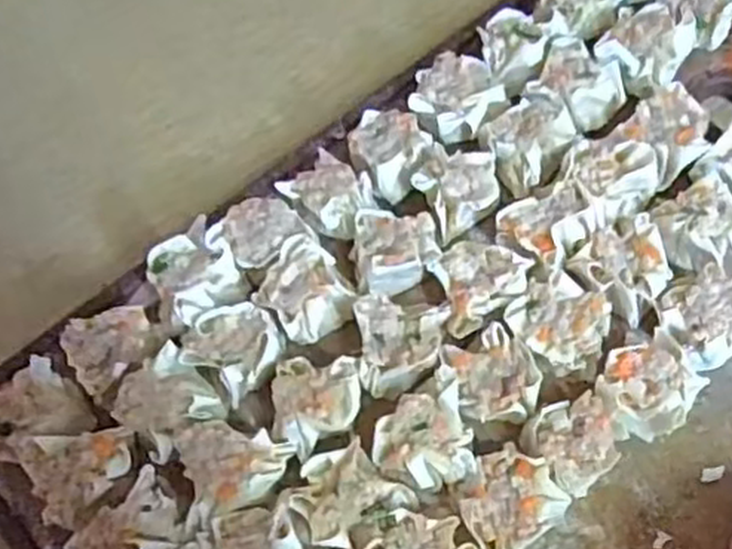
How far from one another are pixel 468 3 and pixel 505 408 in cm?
22.4

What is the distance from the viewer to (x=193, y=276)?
33.6 centimetres

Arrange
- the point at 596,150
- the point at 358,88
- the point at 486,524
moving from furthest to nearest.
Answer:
the point at 358,88 → the point at 596,150 → the point at 486,524

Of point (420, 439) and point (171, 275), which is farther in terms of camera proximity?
point (171, 275)

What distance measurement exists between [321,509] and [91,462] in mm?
84

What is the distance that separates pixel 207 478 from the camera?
0.299m

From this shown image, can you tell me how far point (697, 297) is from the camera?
302 mm

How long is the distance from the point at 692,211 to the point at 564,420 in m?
0.100

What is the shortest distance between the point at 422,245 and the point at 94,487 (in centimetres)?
14.6

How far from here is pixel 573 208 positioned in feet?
1.073

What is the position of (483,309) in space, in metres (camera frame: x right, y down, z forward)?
(0.045, 0.014, 0.317)

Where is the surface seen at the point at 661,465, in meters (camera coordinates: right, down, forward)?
(0.110, 0.071, 0.296)

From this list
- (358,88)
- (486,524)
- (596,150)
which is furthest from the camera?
(358,88)

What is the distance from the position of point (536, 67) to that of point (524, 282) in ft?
0.347

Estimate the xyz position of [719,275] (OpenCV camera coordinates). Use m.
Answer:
(0.134, 0.000, 0.303)

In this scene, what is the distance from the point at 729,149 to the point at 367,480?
19.7 centimetres

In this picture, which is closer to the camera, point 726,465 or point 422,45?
point 726,465

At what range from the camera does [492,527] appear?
280 millimetres

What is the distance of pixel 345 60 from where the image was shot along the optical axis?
424 millimetres

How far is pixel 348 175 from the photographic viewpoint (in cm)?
35.0

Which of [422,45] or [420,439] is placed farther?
[422,45]

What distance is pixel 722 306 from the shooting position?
297 millimetres

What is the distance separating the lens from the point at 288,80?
422mm
